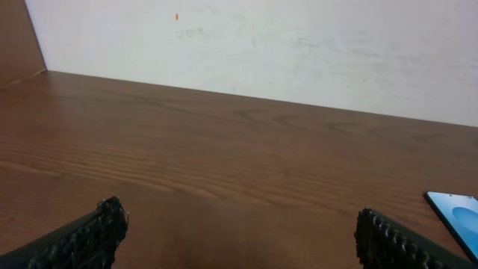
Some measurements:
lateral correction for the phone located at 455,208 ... right
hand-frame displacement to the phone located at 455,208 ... 30.3 cm right, 16.9 cm down, 18.8 cm forward
